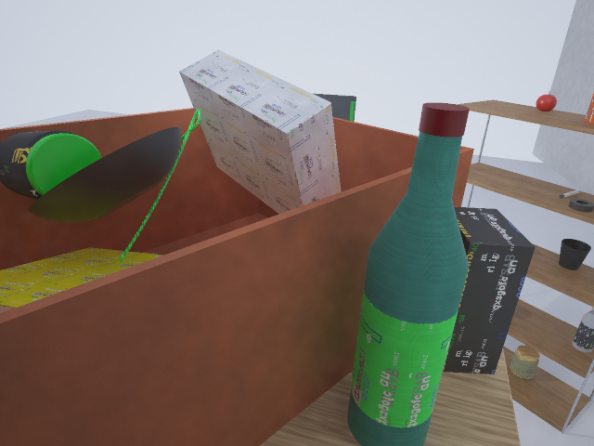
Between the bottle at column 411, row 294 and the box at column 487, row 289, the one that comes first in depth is the bottle.
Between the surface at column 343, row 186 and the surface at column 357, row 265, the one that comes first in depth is the surface at column 357, row 265.
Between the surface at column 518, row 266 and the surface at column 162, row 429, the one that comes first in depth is the surface at column 162, row 429.
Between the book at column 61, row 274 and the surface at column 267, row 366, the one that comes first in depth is the surface at column 267, row 366.
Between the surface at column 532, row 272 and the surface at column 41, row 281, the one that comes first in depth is the surface at column 41, row 281.
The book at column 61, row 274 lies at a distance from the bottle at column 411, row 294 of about 36 centimetres.
